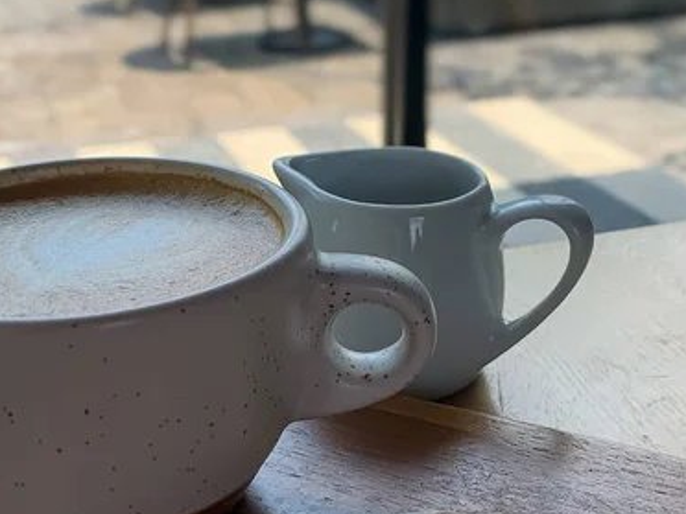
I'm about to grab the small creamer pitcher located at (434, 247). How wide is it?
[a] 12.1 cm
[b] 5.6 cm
b

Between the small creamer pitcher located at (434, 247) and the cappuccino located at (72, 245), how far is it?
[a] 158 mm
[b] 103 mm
b

